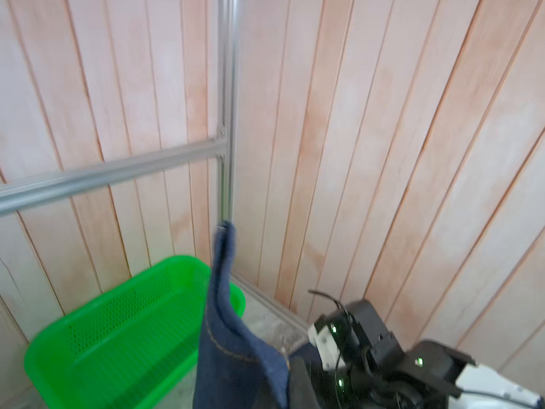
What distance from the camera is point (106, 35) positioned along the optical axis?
18.35 inches

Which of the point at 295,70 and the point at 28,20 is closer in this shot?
the point at 28,20

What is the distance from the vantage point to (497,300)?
458 millimetres

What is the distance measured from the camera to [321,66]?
532mm

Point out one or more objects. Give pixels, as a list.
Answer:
- hem (226, 240)

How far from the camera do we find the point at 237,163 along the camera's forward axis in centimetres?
74.4

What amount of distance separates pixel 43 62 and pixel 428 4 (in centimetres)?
57.5

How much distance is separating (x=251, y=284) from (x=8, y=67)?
27.60 inches

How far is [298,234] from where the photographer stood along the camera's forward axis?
2.286 ft

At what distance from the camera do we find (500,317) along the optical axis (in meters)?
0.464

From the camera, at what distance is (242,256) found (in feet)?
2.830

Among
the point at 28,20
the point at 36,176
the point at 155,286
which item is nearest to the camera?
the point at 28,20

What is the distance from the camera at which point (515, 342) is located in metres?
0.460

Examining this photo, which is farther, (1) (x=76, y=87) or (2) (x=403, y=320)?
(2) (x=403, y=320)

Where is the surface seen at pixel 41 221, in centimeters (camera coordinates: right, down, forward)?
(-39.6, 2.8, 47.4)

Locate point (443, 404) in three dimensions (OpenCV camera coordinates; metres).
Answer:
(0.163, 0.178, 0.236)

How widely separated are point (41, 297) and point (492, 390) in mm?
699

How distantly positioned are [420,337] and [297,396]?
2.105 ft
